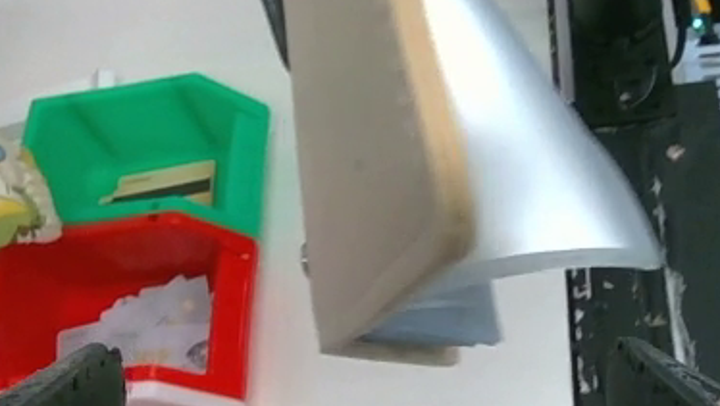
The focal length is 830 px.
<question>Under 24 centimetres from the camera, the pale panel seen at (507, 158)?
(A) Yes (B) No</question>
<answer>(A) Yes</answer>
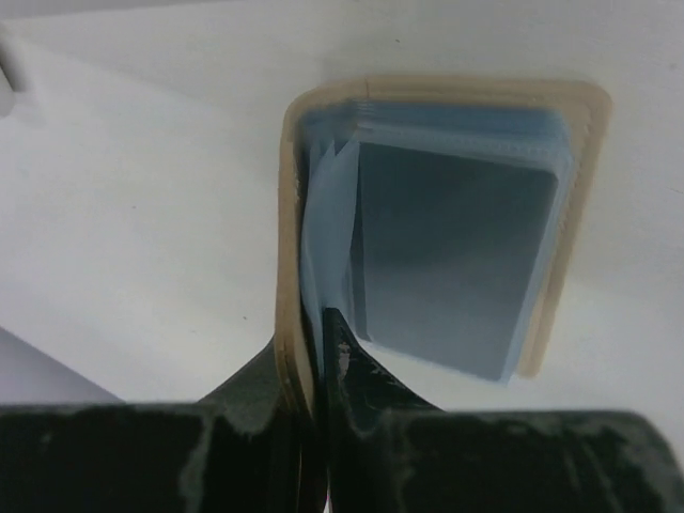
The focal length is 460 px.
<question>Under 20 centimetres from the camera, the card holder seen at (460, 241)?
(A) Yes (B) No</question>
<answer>(A) Yes</answer>
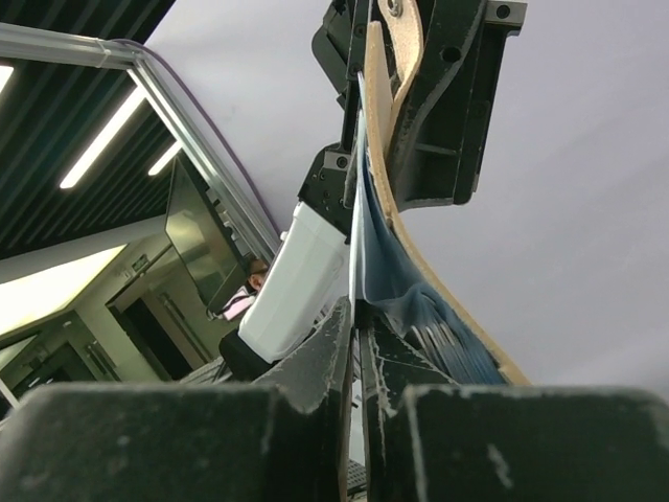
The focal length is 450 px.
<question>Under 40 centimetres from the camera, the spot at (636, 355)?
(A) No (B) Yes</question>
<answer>(A) No</answer>
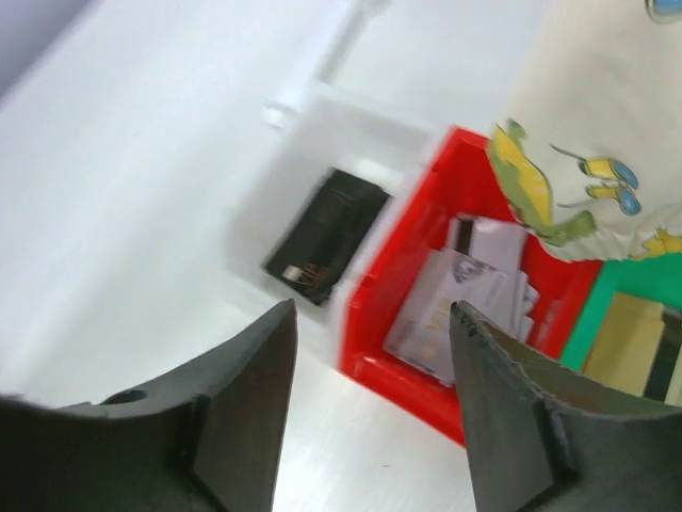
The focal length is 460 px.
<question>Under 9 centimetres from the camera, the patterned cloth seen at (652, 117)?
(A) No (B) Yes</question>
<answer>(A) No</answer>
